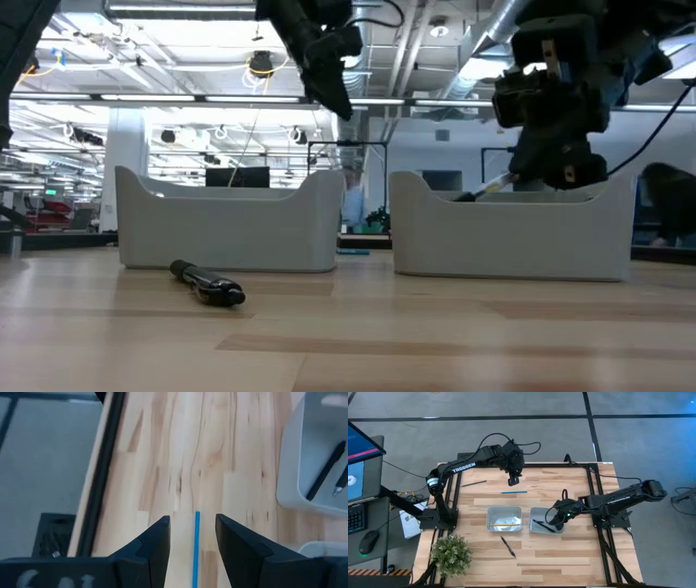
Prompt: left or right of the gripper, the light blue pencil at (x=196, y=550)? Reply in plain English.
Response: Right, as far as I can tell.

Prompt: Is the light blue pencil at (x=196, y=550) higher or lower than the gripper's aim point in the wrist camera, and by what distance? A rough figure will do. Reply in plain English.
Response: A correction of 14cm down.

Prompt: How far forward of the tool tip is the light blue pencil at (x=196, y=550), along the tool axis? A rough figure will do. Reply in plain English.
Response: Still 16cm.

